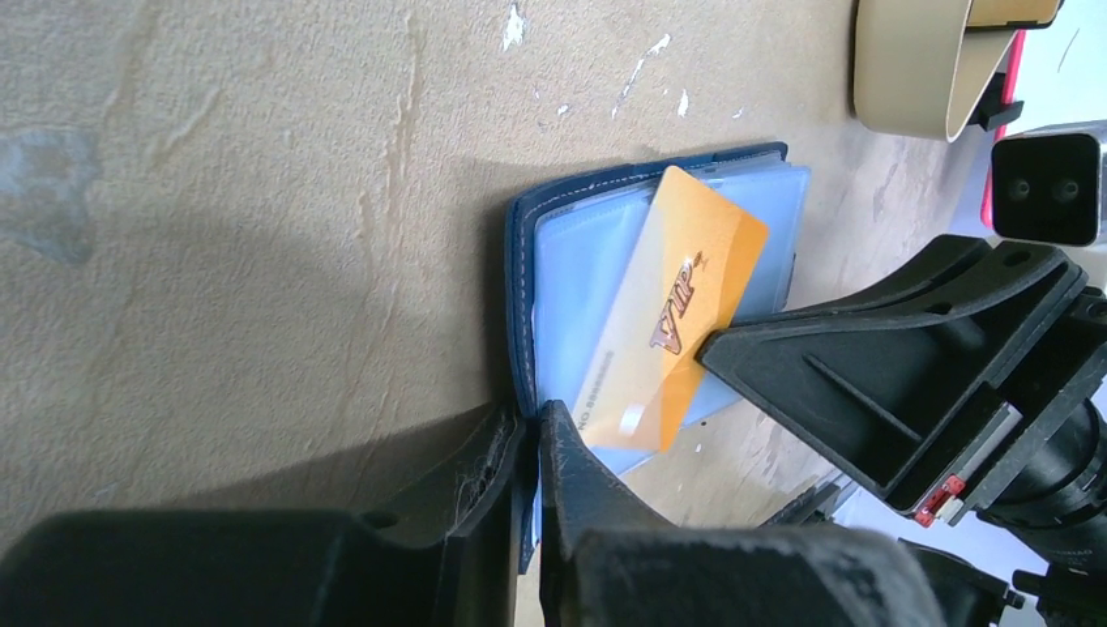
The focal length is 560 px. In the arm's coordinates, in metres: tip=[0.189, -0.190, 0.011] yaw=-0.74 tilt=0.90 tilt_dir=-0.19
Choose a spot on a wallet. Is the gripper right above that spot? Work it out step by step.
Wallet: at (578, 216)
Spot straight below the gripper: (511, 402)
Gap right in the image ≈ 0.014 m
Gap up in the image ≈ 0.050 m
Image right, in the arm's axes = (cos(yaw), sin(yaw)) = (cos(-0.74), sin(-0.74)) = (0.738, -0.674)
Image up, in the arm's axes = (-sin(yaw), cos(yaw)) = (0.674, 0.738)
Move = gap right · image right + gap up · image up = 0.014 · (0.738, -0.674) + 0.050 · (0.674, 0.738) = (0.044, 0.027) m
New position = tip + move = (0.189, -0.190) + (0.044, 0.027) = (0.233, -0.163) m
Length of the move = √(0.044² + 0.027²) = 0.052 m
Lined up (within 0.02 m)? 0.052 ≥ 0.02, so no
